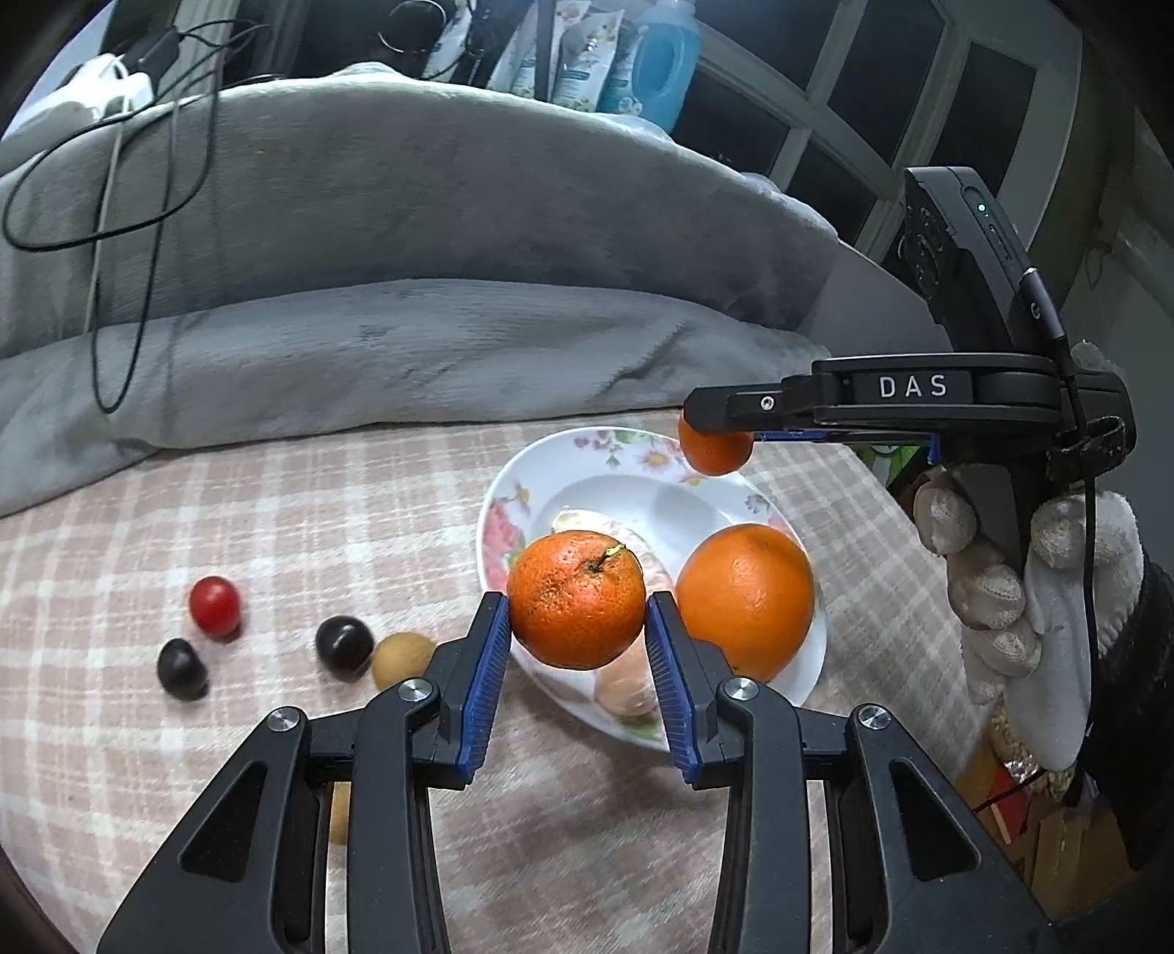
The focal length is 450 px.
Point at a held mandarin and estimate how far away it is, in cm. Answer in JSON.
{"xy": [577, 599], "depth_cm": 11.0}
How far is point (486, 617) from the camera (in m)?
0.105
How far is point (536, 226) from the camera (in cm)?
25.9
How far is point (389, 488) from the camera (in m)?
0.227
